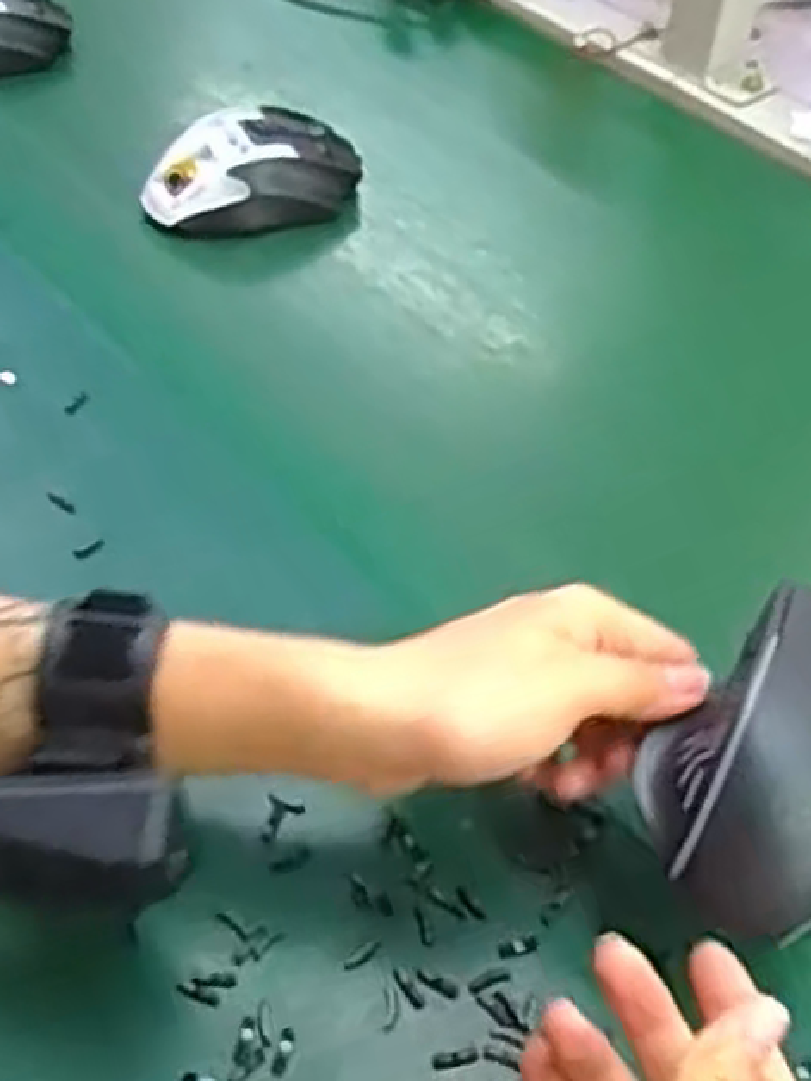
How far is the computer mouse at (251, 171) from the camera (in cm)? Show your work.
Endpoints: (139, 199), (361, 161)
Physical size ≈ 11.8 cm
Apparent size = sqrt((361 - 139)^2 + (199 - 161)^2) = 225 px
Focal length ≈ 1310 px
Depth = focal length * physical size / apparent size = 1310 * 11.8 / 225 = 68.7 cm
